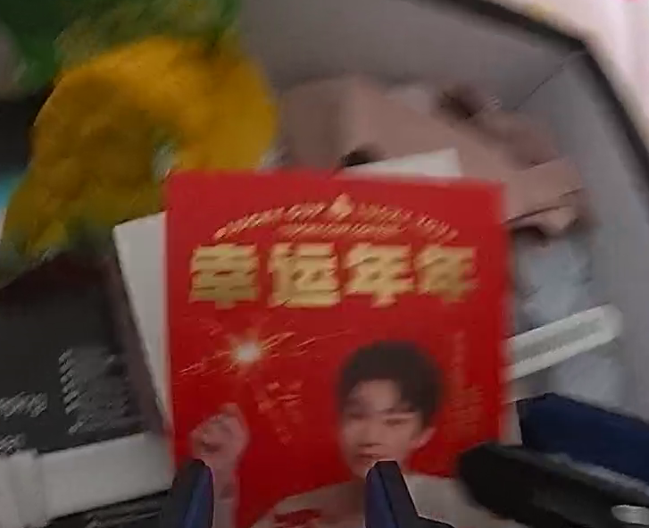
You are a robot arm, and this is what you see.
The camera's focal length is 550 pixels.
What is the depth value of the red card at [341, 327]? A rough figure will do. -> 13cm.
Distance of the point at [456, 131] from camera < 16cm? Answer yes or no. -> No.
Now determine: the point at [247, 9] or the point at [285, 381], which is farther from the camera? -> The point at [247, 9].
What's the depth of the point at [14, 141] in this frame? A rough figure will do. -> 16cm.
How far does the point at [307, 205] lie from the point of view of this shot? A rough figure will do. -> 14cm.
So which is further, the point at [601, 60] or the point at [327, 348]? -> The point at [601, 60].
